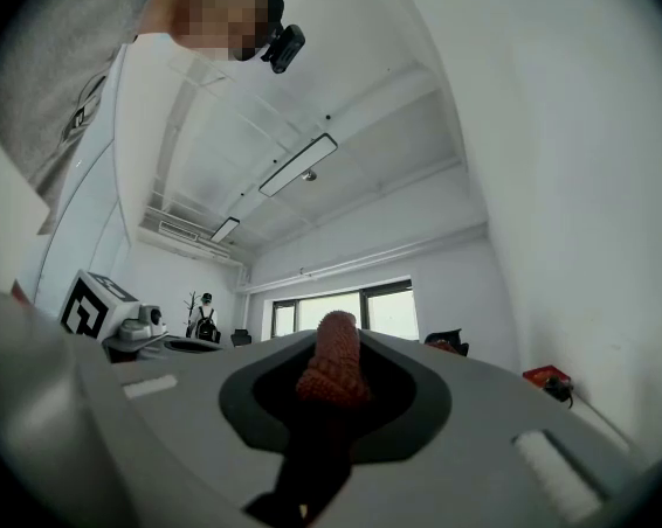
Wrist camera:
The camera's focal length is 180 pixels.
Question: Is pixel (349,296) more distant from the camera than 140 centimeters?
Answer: yes

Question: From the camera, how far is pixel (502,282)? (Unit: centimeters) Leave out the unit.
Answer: 146.1

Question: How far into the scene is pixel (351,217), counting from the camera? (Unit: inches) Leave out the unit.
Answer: 119.8

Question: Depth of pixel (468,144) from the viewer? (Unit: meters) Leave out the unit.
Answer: 1.102

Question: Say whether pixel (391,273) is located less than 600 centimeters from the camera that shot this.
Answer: yes

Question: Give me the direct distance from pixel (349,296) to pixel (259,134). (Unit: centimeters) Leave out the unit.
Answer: 297.8

